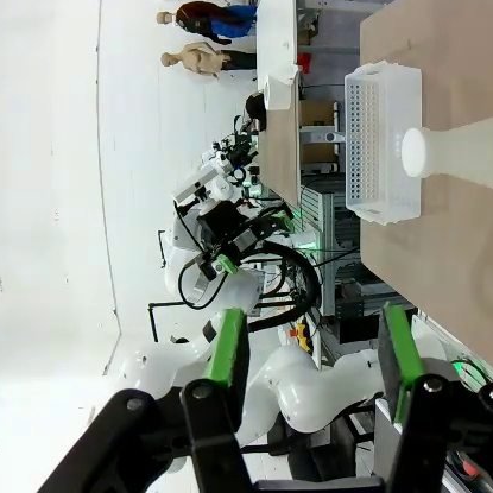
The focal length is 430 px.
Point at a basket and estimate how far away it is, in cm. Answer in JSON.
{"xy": [372, 86], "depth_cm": 88.0}
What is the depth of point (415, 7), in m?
0.72
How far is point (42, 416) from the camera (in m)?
2.81
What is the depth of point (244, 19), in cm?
356.2
